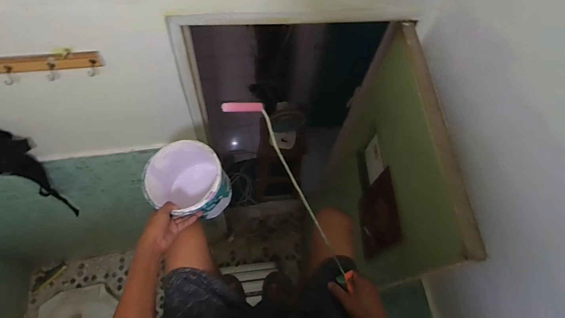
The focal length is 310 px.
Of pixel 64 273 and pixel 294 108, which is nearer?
pixel 64 273

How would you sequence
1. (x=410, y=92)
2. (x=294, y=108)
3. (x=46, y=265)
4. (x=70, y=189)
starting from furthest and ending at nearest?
(x=294, y=108)
(x=46, y=265)
(x=70, y=189)
(x=410, y=92)

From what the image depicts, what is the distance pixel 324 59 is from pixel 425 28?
1391 mm

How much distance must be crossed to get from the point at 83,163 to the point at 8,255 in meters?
1.215

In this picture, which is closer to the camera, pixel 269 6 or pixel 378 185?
pixel 269 6

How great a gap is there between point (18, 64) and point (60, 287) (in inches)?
74.59

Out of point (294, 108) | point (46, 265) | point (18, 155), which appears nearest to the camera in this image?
point (18, 155)

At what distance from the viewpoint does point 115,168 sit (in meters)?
1.237

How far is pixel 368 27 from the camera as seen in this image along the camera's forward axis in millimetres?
1839

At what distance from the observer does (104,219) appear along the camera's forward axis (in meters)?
2.097

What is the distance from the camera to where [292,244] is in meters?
2.387

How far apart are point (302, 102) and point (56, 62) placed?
2011 mm

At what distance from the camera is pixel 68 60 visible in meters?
0.729

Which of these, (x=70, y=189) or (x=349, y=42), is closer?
(x=70, y=189)

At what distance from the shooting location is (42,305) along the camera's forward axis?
6.502 feet

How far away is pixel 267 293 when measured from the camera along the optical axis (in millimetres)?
976

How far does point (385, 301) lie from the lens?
1.188 meters

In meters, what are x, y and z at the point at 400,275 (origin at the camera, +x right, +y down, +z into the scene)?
(0.337, 0.331, 0.878)

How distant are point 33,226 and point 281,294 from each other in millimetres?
1693

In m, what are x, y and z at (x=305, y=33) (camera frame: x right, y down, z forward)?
(0.169, -0.931, 2.299)

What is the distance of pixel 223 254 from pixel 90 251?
36.32 inches

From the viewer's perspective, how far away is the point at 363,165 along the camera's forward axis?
119.2cm

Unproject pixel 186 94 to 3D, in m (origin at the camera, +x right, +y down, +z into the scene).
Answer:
(-0.292, -0.197, 0.944)
